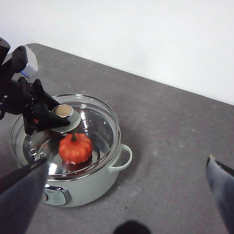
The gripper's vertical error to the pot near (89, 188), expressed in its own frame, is 238 millimetres down.
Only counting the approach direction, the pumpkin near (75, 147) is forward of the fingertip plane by 362 millimetres.
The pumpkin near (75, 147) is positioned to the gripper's left.
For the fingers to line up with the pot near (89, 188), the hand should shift 82 millimetres to the left.
